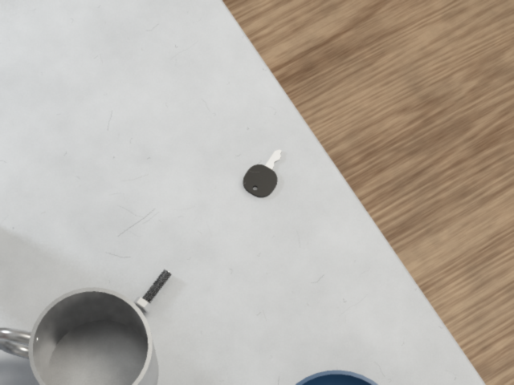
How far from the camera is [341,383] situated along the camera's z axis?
948mm

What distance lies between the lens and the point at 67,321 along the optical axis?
94.6 cm

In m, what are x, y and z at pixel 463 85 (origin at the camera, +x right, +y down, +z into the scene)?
(0.292, -0.151, 1.775)

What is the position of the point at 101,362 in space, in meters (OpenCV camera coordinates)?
(-0.119, 0.130, 0.961)

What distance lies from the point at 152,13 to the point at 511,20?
87.3 centimetres

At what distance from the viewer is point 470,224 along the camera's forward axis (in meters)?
1.699

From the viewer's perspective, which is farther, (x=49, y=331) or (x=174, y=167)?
(x=174, y=167)

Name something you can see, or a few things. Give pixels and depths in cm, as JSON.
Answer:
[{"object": "bolt", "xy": [152, 292], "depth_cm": 97.6}]

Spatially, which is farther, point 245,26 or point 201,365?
point 245,26

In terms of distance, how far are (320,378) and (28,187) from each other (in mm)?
283

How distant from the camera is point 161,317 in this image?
0.979 meters

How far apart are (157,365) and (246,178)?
17.3 cm

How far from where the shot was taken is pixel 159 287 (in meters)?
0.979

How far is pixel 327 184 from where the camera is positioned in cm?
102.2

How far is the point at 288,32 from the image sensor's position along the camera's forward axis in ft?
5.907

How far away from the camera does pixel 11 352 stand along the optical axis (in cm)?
93.9

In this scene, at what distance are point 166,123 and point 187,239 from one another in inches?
4.04
